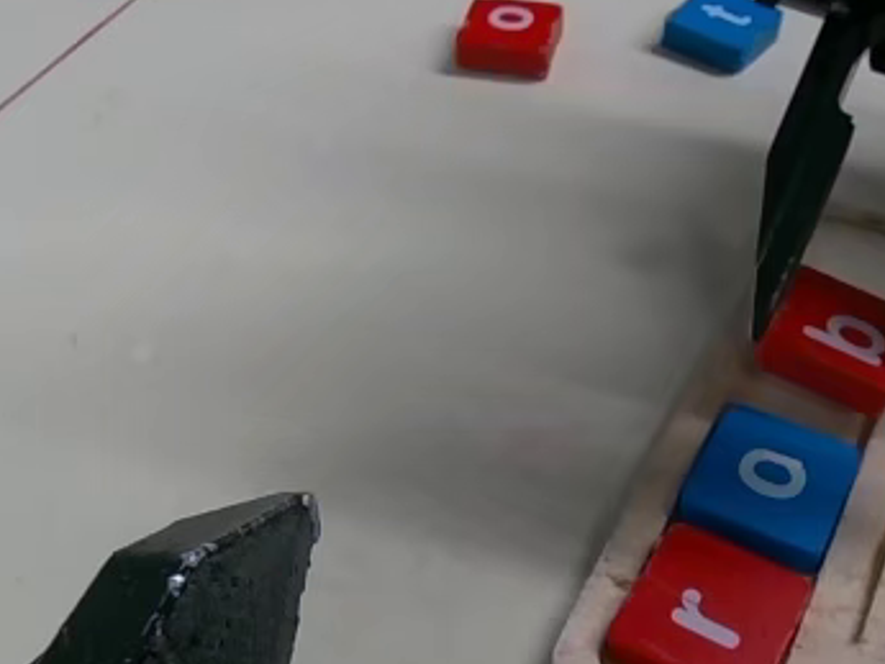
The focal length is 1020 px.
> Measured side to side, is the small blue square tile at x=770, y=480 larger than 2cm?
Yes.
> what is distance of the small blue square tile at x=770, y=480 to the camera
Approx. 21.8cm.
